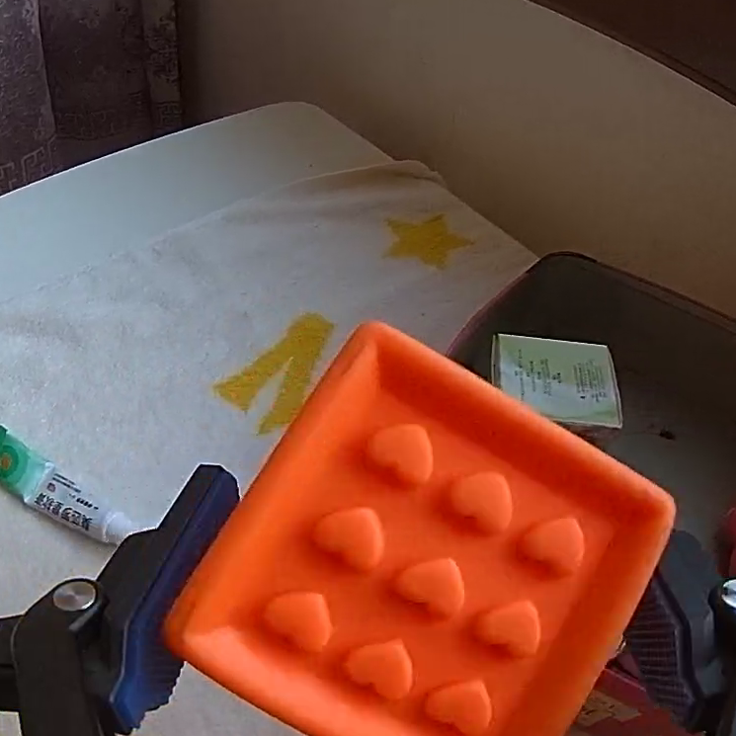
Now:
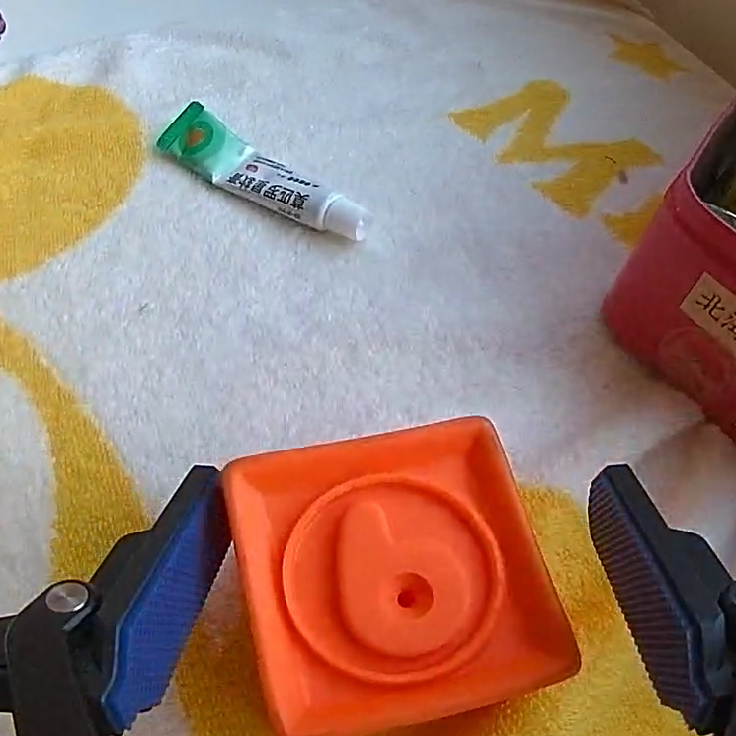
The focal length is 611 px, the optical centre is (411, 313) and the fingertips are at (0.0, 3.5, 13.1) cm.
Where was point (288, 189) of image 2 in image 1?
[77, 512]
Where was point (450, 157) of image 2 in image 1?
[215, 439]
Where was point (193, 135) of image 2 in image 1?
[3, 459]
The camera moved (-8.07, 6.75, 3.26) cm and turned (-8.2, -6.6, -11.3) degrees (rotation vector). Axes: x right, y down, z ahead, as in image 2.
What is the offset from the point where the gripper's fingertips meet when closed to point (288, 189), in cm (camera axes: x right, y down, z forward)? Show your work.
Same point in image 1: (77, 512)
Lens distortion: too large to triangulate
Estimated depth ~ 20.9 cm
Right of the camera ~ -4.3 cm
Down from the camera ~ -4.4 cm
From the fingertips = (right, down, depth) - fingertips = (-4.3, -4.4, 20.9) - (0.0, 3.5, 13.1) = (-4.3, -7.9, 7.8) cm
Is that point where the fingertips would close? no
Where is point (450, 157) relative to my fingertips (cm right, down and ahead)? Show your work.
Same point in image 1: (215, 439)
Lens distortion: too large to triangulate
Estimated depth ~ 24.7 cm
Right of the camera ~ 1.6 cm
Down from the camera ~ -6.5 cm
From the fingertips = (right, down, depth) - fingertips = (1.6, -6.5, 24.7) - (0.0, 3.5, 13.1) = (1.6, -10.0, 11.6) cm
Is that point where the fingertips would close? no
